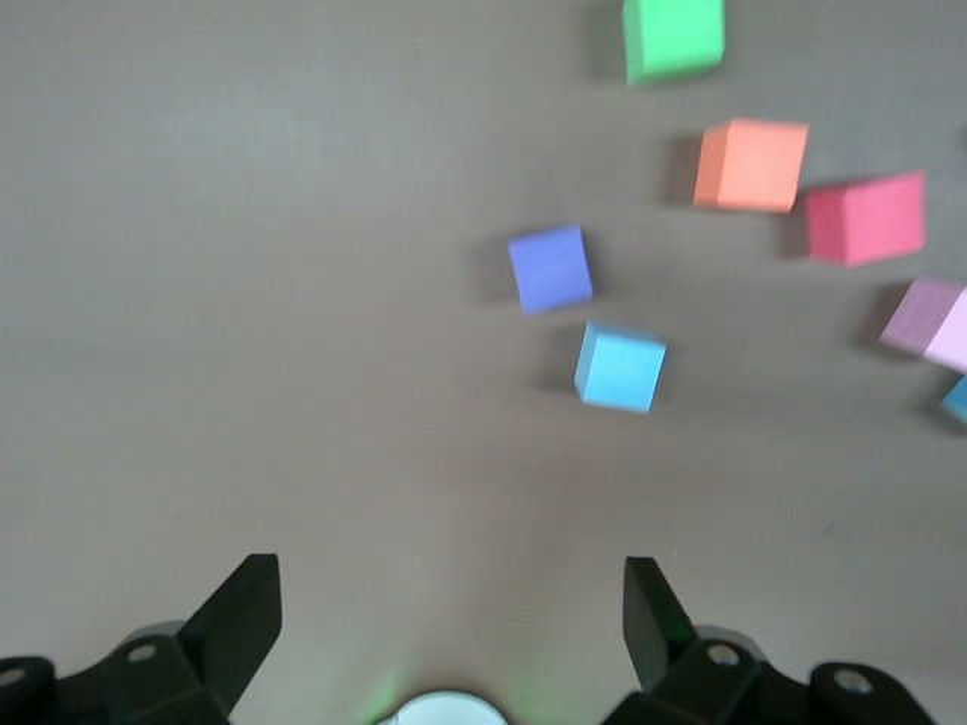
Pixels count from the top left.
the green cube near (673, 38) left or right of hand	Right.
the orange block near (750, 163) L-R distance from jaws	Right by 217 millimetres.
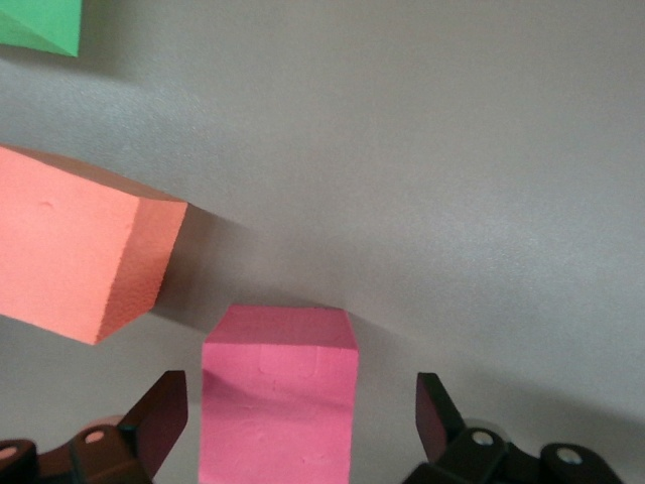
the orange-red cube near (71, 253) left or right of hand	Left.
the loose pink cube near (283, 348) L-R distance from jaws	Left by 6 millimetres.
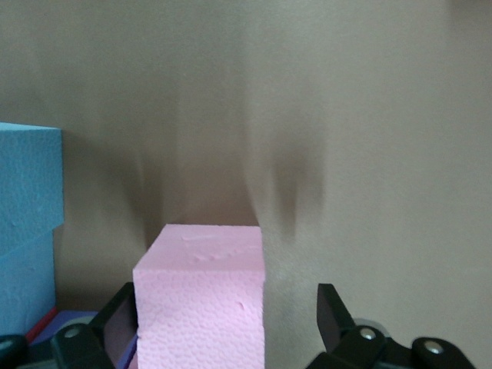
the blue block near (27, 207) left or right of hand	Left.
